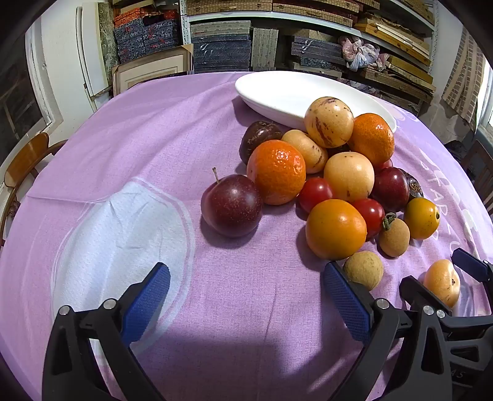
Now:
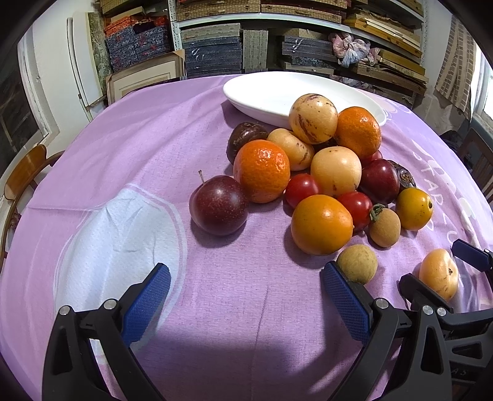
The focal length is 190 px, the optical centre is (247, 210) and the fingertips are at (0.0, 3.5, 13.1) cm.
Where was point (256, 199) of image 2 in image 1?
[270, 200]
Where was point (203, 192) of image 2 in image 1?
[218, 191]
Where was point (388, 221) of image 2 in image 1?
[398, 230]
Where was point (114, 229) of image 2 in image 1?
[118, 224]
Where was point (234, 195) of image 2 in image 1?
[251, 196]
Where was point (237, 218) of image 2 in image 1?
[252, 220]
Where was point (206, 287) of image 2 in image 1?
[214, 290]
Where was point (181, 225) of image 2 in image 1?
[190, 224]
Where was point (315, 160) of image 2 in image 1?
[330, 164]
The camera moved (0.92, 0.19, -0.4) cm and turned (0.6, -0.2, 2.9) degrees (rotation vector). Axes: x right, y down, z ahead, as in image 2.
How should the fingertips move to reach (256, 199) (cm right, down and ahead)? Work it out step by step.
Same point in image 1: (270, 200)
Lens distortion: small
Without the rotation = (270, 200) rotated by (-0.6, 0.2, -2.9) degrees = (270, 201)
Disparity in x = 270 - 256 = 14 px
Pixels from centre = 270 - 247 = 23 px
Depth = (focal length * move right - pixels from centre * move ahead) / disparity = (190 * 0.92 - 23 * (-0.4)) / 14 = (174.8 - (-9.2)) / 14 = 184 / 14 = 13.1 cm
Right of the camera = (x - centre x) * depth / focal length = (256 - 247) * 13.1 / 190 = 0.6 cm
Down from the camera = (y - centre y) * depth / focal length = (199 - 210) * 13.1 / 190 = -0.8 cm
Offset = (right, down, depth) - fingertips = (0.6, -0.8, 13.1) - (0.0, 3.5, 13.1) = (0.6, -4.3, 0.0) cm
Would closing now pinch that exact spot? no
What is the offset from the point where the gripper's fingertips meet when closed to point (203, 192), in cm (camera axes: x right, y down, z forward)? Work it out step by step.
Same point in image 1: (218, 191)
Lens distortion: small
Without the rotation = (218, 191) rotated by (-0.6, 0.2, -2.9) degrees = (218, 194)
Disparity in x = 218 - 203 = 15 px
Pixels from centre = 218 - 247 = -29 px
Depth = (focal length * move right - pixels from centre * move ahead) / disparity = (190 * 0.92 - (-29) * (-0.4)) / 15 = (174.8 - 11.6) / 15 = 163.2 / 15 = 10.9 cm
Right of the camera = (x - centre x) * depth / focal length = (203 - 247) * 10.9 / 190 = -2.5 cm
Down from the camera = (y - centre y) * depth / focal length = (192 - 210) * 10.9 / 190 = -1.0 cm
Offset = (right, down, depth) - fingertips = (-2.5, -1.0, 10.9) - (0.0, 3.5, 13.1) = (-2.5, -4.5, -2.2) cm
Would closing now pinch that exact spot? no
